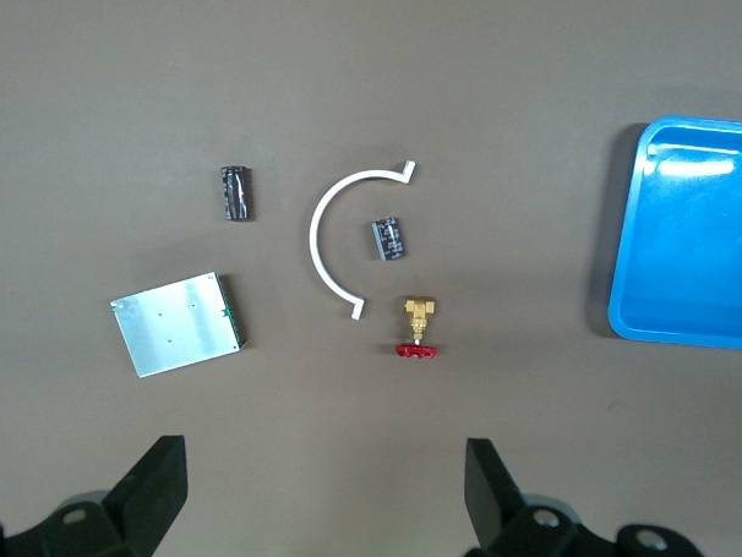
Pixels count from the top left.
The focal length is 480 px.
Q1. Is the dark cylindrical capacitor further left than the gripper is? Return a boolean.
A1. true

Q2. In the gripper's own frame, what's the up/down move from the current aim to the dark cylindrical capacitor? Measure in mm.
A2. up 154mm

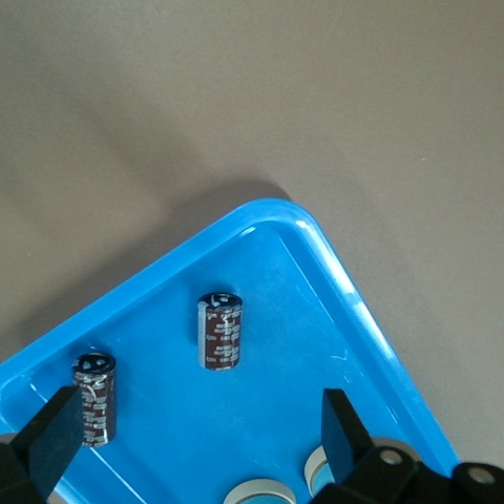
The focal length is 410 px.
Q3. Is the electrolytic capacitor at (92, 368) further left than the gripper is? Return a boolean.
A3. true

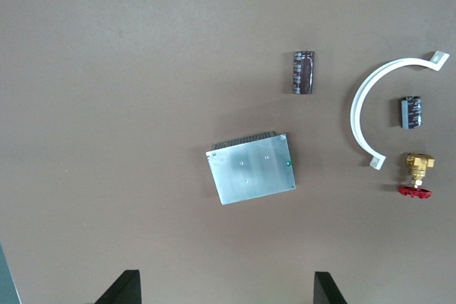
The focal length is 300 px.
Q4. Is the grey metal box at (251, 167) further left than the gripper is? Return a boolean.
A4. false

